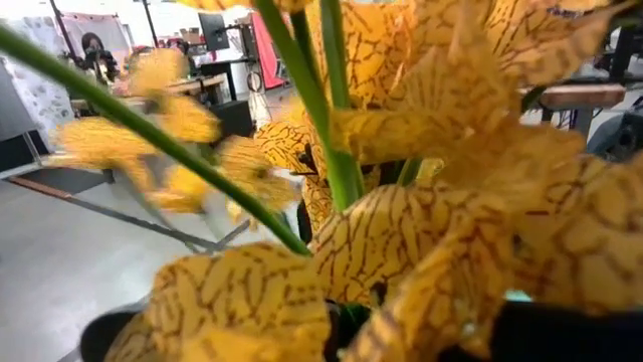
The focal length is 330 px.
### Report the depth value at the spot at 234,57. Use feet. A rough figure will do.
13 feet

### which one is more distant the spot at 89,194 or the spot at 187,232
the spot at 89,194

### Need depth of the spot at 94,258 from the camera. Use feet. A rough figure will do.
7 feet

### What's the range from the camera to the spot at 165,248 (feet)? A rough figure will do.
7 feet

